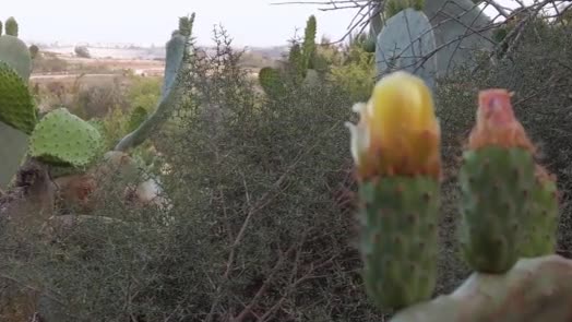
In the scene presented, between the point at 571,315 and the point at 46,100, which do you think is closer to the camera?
the point at 571,315

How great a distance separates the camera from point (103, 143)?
480 centimetres

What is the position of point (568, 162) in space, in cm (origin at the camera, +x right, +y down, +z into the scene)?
(119, 0, 335)

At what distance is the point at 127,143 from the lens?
5.61 m

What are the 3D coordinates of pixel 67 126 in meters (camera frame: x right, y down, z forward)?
(-1.23, -0.20, 4.47)

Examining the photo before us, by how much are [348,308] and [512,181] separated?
1.75 metres

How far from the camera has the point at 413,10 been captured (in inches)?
206

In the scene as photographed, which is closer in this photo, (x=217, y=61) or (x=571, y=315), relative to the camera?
(x=571, y=315)

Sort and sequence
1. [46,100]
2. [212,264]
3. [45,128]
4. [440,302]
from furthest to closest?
[46,100], [45,128], [212,264], [440,302]

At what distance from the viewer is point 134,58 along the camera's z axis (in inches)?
1836

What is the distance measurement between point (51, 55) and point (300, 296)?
3769 centimetres

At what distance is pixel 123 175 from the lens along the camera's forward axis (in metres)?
4.01

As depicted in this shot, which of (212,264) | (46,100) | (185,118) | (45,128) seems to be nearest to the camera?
(212,264)

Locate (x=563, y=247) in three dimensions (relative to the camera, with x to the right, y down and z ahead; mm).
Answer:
(1051, 326, 3014)

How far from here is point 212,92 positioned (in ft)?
11.5

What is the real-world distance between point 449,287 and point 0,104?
3460 mm

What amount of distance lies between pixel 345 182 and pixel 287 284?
0.52 meters

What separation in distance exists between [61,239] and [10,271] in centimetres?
29

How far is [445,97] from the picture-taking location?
3.58 metres

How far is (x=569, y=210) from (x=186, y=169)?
157 cm

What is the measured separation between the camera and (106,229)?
332 centimetres

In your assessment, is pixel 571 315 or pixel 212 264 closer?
pixel 571 315

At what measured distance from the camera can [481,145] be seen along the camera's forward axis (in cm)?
131
